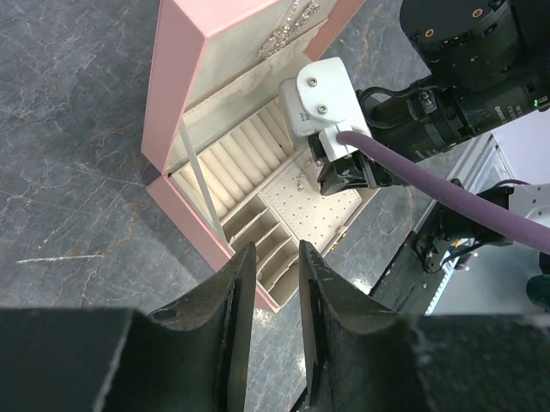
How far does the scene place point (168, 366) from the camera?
4.8 centimetres

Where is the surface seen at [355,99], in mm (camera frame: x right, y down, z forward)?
(46, -66, 207)

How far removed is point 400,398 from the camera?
37mm

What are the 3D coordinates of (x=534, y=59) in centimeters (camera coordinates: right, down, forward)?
(14.4, -8.4, 18.9)

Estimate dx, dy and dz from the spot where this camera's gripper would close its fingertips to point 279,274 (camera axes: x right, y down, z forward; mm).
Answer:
(1, 50, 195)

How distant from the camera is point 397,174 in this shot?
5.55 inches

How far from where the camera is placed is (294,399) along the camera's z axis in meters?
0.423

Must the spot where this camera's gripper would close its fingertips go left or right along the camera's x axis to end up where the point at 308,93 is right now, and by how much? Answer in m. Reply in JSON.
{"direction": "right", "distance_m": 0.020}

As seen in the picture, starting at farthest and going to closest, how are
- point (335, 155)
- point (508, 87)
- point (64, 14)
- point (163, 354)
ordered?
point (64, 14) > point (508, 87) > point (335, 155) > point (163, 354)

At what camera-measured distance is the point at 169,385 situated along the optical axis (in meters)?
0.048

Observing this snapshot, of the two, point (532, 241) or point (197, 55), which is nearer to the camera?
point (532, 241)

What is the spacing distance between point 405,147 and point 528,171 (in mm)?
717

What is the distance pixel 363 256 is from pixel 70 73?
0.434 meters

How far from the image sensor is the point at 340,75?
0.692ft

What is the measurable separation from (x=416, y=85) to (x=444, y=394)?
0.830ft

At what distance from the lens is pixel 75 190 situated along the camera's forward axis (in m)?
0.320

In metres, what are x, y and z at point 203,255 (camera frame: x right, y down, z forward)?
(-0.084, 0.052, 0.367)

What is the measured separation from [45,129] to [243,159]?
187mm

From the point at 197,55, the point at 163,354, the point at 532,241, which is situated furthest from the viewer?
the point at 197,55

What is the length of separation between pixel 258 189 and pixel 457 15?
0.221 m

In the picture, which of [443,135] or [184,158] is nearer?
[443,135]

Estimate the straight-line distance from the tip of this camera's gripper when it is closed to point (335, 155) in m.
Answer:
0.066

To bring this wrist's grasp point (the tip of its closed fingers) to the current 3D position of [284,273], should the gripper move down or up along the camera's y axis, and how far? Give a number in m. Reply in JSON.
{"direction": "down", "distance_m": 0.052}

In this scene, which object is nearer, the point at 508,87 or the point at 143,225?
the point at 508,87

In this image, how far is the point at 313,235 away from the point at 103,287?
0.217 meters

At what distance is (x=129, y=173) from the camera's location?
0.348 m

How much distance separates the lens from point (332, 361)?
0.203 feet
